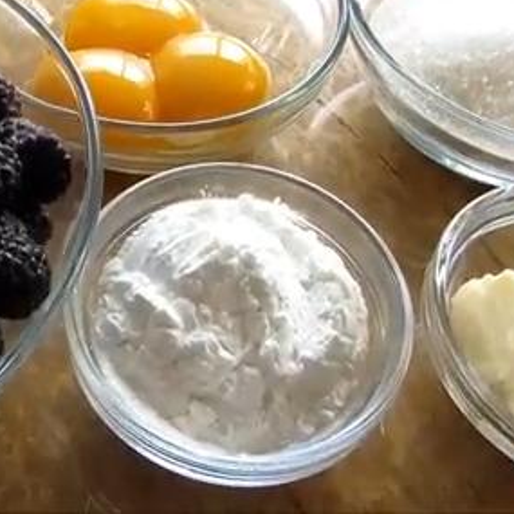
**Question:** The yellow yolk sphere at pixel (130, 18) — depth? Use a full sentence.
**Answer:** The distance between the lens and the yellow yolk sphere at pixel (130, 18) is 59.1cm.

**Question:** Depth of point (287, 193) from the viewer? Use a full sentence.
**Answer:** The photo places point (287, 193) at a depth of 56.0cm.

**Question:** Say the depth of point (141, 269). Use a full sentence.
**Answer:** In camera coordinates, point (141, 269) has a depth of 52.8cm.

